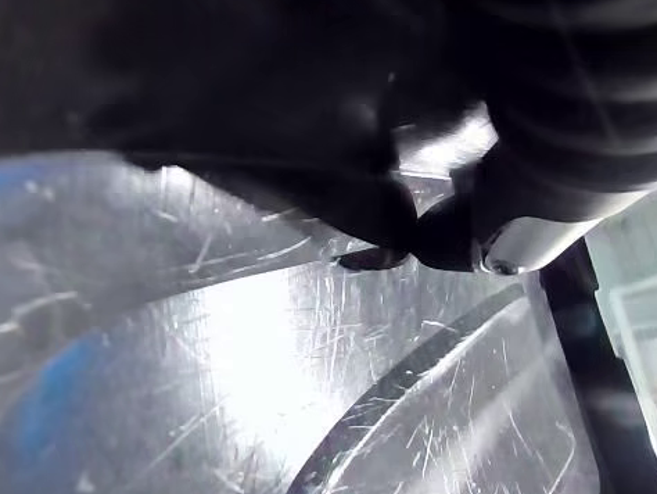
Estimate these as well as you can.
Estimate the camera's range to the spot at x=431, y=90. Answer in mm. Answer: 93
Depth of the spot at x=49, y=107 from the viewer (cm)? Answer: 7.3
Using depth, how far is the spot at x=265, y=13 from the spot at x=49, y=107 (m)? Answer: 0.042
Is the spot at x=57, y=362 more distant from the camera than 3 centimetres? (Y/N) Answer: Y
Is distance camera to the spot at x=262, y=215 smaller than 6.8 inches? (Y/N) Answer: Y
